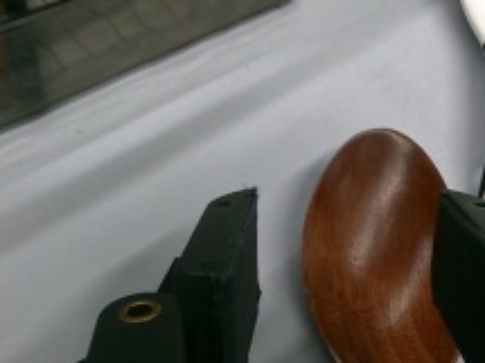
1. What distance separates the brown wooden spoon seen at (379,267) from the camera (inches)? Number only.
4
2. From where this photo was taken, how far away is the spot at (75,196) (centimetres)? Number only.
13
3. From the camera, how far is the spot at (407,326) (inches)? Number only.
4
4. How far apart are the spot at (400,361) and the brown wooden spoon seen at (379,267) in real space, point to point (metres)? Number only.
0.02
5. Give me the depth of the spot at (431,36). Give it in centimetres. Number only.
18
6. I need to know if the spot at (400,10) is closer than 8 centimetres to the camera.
no
